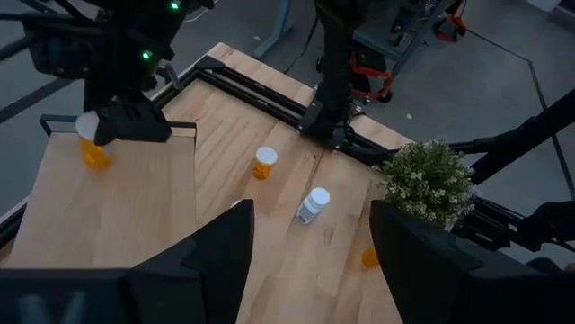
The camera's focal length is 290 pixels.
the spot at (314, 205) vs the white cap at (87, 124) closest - The white cap at (87, 124)
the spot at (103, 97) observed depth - 0.305 m
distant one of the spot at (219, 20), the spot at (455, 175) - The spot at (219, 20)
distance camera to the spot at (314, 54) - 2.583 m
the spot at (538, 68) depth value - 3.693 m
